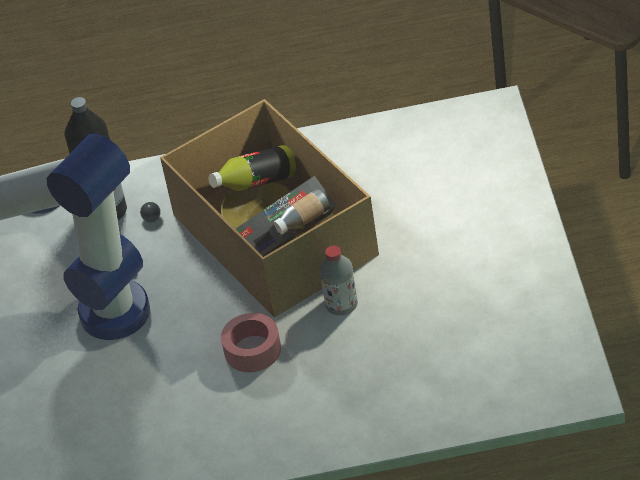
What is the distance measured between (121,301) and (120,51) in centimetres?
192.5

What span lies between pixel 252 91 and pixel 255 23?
0.28 meters

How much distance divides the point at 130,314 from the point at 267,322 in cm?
28.6

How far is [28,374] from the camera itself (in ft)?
15.33

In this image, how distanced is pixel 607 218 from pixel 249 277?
1.42m

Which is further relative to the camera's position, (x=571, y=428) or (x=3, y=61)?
(x=3, y=61)

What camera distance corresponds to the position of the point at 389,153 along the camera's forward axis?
4.99m

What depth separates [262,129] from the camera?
16.201 ft

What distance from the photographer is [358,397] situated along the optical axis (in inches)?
178.31

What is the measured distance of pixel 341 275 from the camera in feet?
15.11

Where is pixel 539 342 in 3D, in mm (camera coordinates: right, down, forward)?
(426, 199, 4571)

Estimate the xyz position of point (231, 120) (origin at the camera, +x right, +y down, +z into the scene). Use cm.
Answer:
(-18.3, -24.7, 486.7)

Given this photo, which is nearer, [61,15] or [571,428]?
[571,428]

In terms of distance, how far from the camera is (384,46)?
6375 mm

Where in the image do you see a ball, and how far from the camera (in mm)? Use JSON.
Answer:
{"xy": [150, 212], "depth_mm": 4896}

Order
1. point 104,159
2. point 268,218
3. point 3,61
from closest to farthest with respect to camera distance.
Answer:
point 104,159 < point 268,218 < point 3,61

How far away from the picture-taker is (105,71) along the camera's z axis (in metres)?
6.44

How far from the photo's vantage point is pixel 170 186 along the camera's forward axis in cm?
485.0
